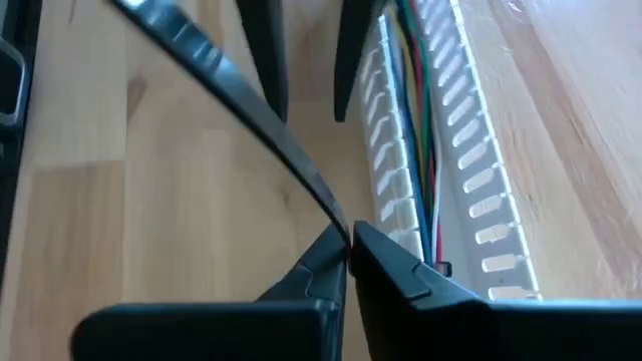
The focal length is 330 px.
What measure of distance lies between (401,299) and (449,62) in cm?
19.9

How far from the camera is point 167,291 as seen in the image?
0.522 ft

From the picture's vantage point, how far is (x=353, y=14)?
106 millimetres

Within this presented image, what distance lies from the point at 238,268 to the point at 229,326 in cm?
14.0

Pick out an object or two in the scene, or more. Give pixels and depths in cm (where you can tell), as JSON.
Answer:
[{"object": "white slotted channel", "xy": [456, 140], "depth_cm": 20.4}, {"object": "black zip tie", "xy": [241, 105]}, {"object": "cables", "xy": [425, 150]}]

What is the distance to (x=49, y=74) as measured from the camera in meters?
0.194

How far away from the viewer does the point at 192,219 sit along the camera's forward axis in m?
0.173

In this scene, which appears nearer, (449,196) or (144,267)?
(144,267)

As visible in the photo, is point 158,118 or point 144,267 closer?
point 144,267

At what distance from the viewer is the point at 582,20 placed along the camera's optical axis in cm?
25.7

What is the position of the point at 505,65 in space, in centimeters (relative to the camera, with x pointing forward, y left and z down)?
(23.2, -13.2, -8.3)

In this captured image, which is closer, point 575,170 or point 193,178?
point 193,178

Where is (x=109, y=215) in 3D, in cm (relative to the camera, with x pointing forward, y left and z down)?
(16.9, 11.1, 1.8)

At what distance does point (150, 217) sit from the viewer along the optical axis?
17.1cm

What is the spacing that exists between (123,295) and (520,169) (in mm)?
234

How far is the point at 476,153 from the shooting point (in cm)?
20.1

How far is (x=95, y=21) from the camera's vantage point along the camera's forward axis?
21.1 centimetres

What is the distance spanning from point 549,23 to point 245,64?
0.775 feet
